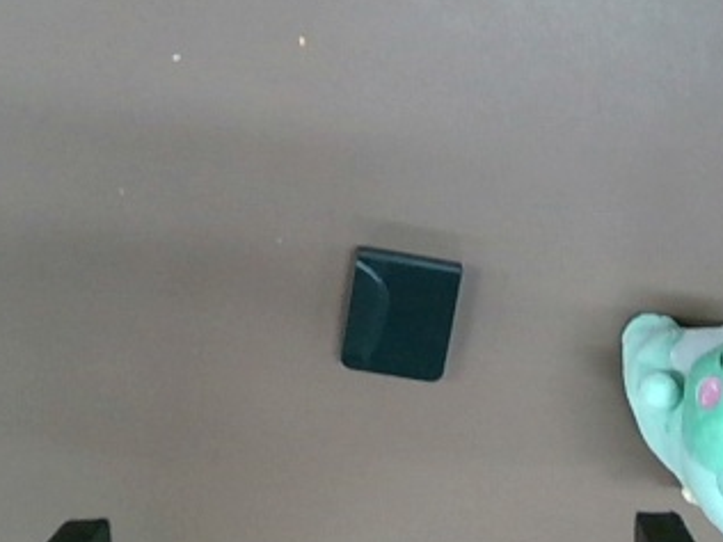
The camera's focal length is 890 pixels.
Taking depth into account, the phone seen at x=399, y=312 and the point at x=445, y=277 are 39 millimetres apart.
The segment joining the point at x=17, y=314 and the point at x=568, y=453 has a length of 396 millimetres.
The picture puts the phone seen at x=399, y=312 at a depth of 599 millimetres.
Relative to the camera, the point at x=49, y=257 sits at a depth of 621 millimetres.
